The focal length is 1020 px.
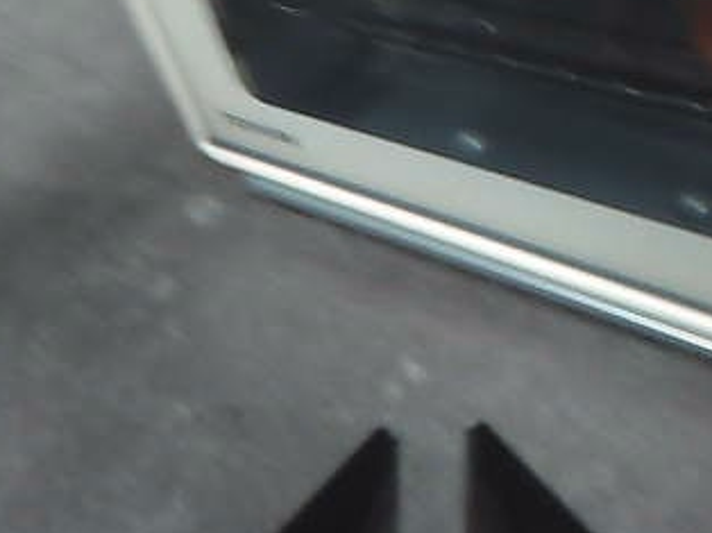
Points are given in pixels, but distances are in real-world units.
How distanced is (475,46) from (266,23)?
0.10 metres

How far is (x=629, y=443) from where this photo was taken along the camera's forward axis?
344 millimetres

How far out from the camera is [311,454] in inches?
14.57

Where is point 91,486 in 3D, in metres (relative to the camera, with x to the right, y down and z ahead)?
(-0.095, 0.079, 0.383)

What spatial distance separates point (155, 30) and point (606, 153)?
0.617ft

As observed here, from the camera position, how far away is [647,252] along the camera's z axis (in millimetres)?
330

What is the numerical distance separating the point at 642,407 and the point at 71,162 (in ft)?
1.02

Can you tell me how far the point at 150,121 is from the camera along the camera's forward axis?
0.53 m

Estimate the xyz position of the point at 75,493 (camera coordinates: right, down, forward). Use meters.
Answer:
(-0.100, 0.081, 0.383)

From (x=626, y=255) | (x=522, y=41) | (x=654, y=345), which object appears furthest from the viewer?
(x=522, y=41)

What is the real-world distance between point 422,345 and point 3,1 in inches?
16.13

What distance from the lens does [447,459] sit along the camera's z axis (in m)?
0.36

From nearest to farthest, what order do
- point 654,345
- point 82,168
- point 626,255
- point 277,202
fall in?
point 626,255
point 654,345
point 277,202
point 82,168

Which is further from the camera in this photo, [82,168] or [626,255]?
[82,168]

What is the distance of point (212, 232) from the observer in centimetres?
46.4

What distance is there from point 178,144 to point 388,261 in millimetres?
146

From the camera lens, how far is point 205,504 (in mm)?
367

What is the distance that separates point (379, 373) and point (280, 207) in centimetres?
11.1

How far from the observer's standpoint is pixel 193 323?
1.402 feet

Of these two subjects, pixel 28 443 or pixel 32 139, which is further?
pixel 32 139

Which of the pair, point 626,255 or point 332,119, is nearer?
point 626,255

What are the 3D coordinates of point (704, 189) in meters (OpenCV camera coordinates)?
(0.133, -0.029, 0.381)

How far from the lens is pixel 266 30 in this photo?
1.376 ft
